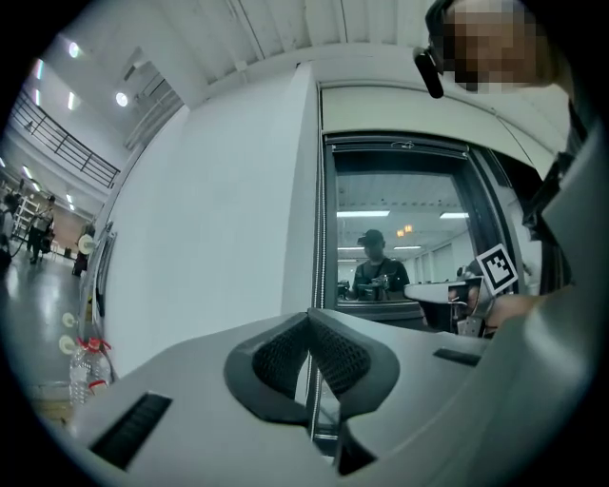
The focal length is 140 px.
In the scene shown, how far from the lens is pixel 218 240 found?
0.835 ft

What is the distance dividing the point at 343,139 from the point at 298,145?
43.8 centimetres

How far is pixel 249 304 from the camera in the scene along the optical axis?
212mm

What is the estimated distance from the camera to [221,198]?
0.926 ft

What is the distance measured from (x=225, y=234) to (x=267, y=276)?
0.394ft

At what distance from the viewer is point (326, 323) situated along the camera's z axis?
8.1 cm

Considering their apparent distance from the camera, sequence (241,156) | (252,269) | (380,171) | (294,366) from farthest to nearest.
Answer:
1. (380,171)
2. (241,156)
3. (252,269)
4. (294,366)

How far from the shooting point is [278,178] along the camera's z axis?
0.879ft

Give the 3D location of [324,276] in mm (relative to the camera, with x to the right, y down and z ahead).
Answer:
(70, 111, 454)

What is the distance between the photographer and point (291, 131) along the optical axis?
1.007 ft

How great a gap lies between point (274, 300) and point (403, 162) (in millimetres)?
832

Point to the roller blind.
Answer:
(410, 111)

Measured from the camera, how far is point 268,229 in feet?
0.786

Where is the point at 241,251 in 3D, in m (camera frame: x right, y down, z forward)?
(-0.108, 0.016, 0.238)

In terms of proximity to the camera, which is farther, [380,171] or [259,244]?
[380,171]

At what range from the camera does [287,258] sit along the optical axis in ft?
0.750

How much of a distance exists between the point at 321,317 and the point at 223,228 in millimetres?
251

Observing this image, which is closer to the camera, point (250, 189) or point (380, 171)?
point (250, 189)
